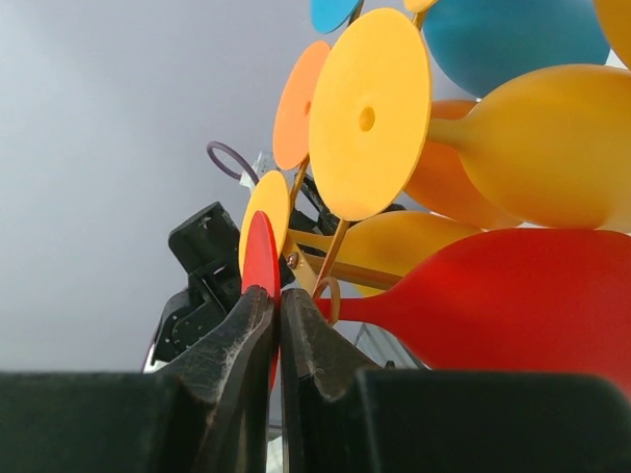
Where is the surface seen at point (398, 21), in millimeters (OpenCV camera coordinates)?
(28, -73, 153)

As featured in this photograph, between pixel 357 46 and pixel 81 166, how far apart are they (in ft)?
1.978

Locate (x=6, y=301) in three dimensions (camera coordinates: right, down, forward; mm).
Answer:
(-503, 107, 692)

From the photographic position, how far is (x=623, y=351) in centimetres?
18.3

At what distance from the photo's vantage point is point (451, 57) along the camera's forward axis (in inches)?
11.31

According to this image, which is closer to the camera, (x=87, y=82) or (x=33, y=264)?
(x=87, y=82)

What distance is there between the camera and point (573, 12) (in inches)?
11.07

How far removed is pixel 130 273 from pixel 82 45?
0.351 meters

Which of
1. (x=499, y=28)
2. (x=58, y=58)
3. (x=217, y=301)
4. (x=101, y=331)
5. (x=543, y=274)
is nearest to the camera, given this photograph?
(x=543, y=274)

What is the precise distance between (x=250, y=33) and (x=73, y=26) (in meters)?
0.242

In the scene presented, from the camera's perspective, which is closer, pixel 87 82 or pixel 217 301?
pixel 217 301

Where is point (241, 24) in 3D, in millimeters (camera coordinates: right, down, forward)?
(-107, -304, 635)

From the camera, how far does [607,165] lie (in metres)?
0.192

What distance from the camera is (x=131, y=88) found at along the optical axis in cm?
62.9

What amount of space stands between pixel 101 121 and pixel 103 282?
0.261m

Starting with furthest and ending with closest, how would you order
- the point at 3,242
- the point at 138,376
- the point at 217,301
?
the point at 3,242, the point at 217,301, the point at 138,376

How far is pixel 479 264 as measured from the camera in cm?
17.8

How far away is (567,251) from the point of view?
0.187 m

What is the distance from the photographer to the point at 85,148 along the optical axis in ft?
2.107

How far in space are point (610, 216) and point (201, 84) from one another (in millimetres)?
578

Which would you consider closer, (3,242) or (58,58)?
(58,58)

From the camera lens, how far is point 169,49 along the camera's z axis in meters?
0.623

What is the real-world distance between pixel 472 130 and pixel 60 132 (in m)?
0.629
